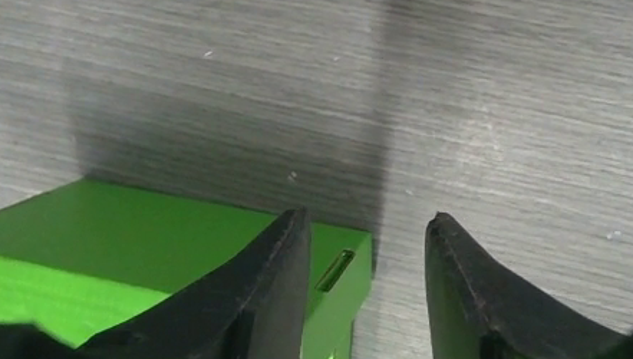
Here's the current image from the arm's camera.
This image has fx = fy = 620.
Please report the distance between the lens and the spot at pixel <65, 32>.
9.5 in
the depth at the spot at pixel <184, 168>?
10.0 in
I need the actual distance from the spot at pixel <184, 168> to the spot at pixel <596, 65>, not the on-screen one.
6.2 in
please estimate depth for the spot at pixel <56, 325>
7.4 in
Depth estimate for the spot at pixel <389, 98>, please.
8.3 in
Which has more distance from the camera: the spot at pixel <69, 234> or the spot at pixel <596, 65>?
the spot at pixel <69, 234>
For this image, determine the depth of the spot at pixel <559, 151>.
7.9 in
